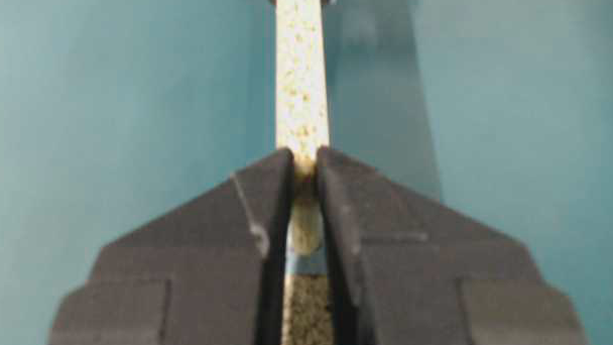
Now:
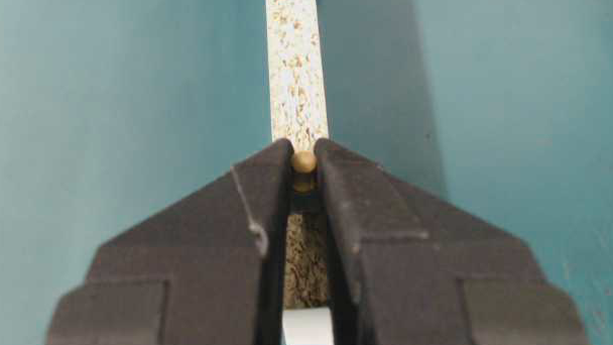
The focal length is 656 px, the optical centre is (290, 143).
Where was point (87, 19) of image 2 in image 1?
[124, 189]
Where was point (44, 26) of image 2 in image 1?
[85, 194]
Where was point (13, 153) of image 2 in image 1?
[37, 308]
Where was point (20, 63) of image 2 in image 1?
[58, 225]
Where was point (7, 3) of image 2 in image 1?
[54, 173]
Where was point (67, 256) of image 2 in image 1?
out of view
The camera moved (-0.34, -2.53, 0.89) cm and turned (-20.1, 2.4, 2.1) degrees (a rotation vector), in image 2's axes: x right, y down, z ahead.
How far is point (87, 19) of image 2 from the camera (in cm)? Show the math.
In image 1: (124, 189)
Lens distortion: small
Without the rotation = (124, 189) rotated by (20.1, -2.4, -2.1) degrees = (85, -40)
Parallax in y = -40 − 19 = -59 px
Pixels from centre = -40 − 143 = -183 px
Depth = (focal length × move down − pixels from centre × move ahead) / parallax = (656 × (-2.53) − (-183) × 0.89) / (-59) = (-1659.68 − (-162.87)) / (-59) = -1496.81 / (-59) = 25.4 cm
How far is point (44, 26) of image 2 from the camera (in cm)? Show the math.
In image 1: (85, 194)
Lens distortion: small
Without the rotation = (85, 194) rotated by (20.1, -2.4, -2.1) degrees = (44, -33)
Parallax in y = -33 − 26 = -59 px
Pixels from centre = -33 − 143 = -176 px
Depth = (focal length × move down − pixels from centre × move ahead) / parallax = (656 × (-2.53) − (-176) × 0.89) / (-59) = (-1659.68 − (-156.64)) / (-59) = -1503.04 / (-59) = 25.5 cm
